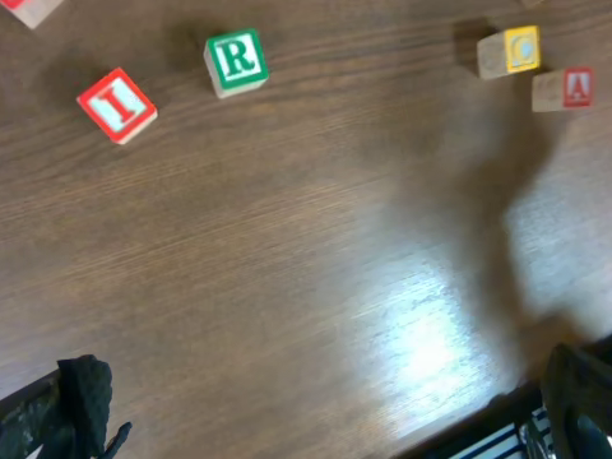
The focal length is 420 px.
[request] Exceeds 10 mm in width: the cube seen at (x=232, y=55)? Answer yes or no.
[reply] Yes.
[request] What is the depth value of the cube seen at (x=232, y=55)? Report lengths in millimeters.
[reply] Around 244 mm.
